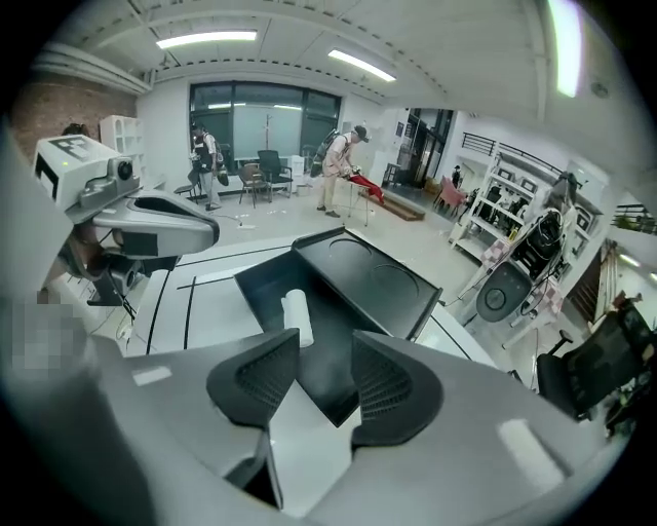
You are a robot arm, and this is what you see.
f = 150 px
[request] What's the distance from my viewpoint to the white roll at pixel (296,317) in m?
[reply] Approx. 0.2 meters
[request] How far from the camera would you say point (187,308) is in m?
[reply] Approx. 0.2 meters
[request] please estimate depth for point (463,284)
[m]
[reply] Approx. 1.6 meters
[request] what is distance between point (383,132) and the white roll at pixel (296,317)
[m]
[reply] Approx. 5.1 meters
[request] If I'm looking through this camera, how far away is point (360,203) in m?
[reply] Approx. 3.4 meters
